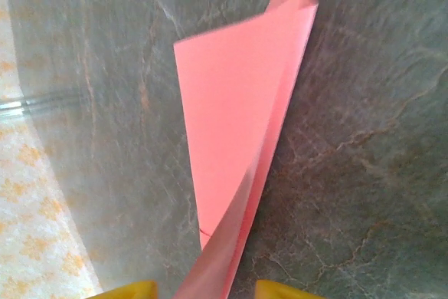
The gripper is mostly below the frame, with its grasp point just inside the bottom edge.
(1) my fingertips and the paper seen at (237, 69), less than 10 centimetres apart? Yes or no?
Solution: Yes.
